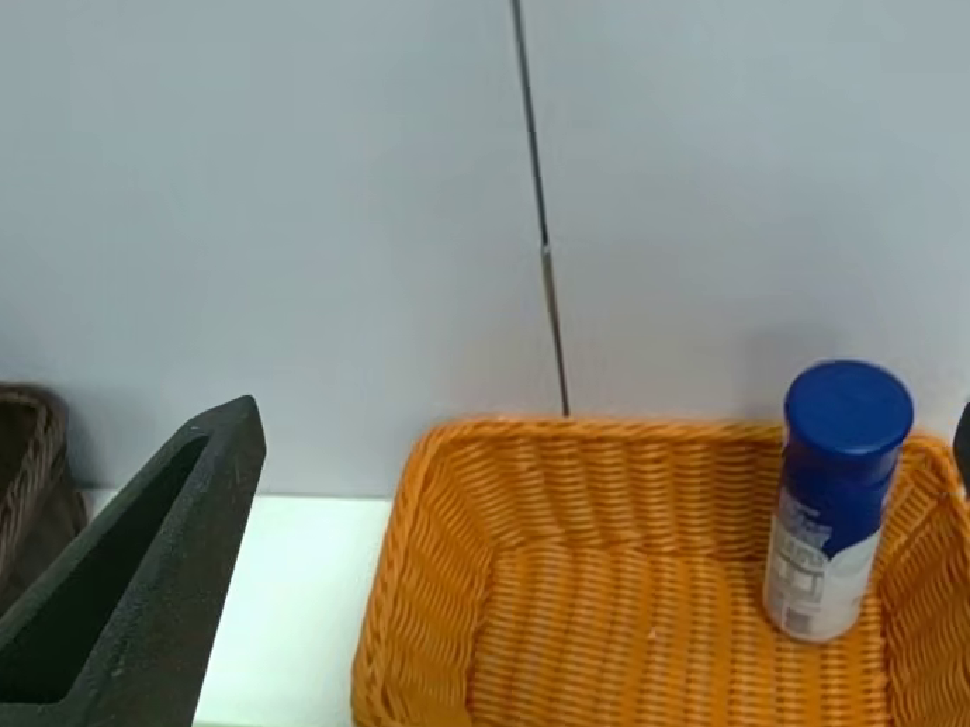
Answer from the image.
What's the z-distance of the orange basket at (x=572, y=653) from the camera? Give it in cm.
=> 50.8
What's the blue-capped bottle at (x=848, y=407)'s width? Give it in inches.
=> 1.7
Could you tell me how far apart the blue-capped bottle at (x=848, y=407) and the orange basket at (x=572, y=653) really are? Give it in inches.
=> 8.6
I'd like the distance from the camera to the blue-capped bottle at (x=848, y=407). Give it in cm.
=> 36.3
